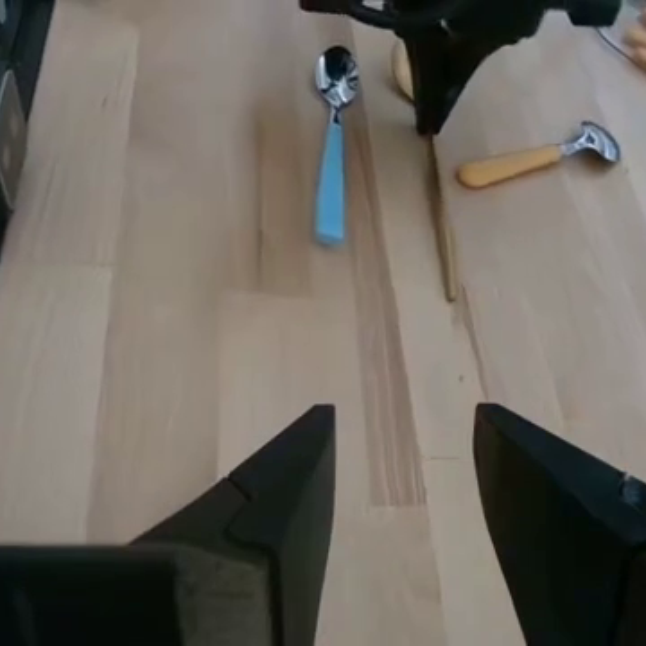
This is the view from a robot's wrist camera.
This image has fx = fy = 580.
To get my fingers lined up with the light blue handle, which way and how far do I move sideways?

Left 0.9 inches.

Tell me the sideways distance I'd have to cover to line up with the light-blue-handled spoon.

Left 0.8 inches.

Along the gripper's forward direction, how far do the fingertips have left to the light-blue-handled spoon?

12.0 inches.

how far away is the light blue handle from the camera in this shot

12.7 inches.

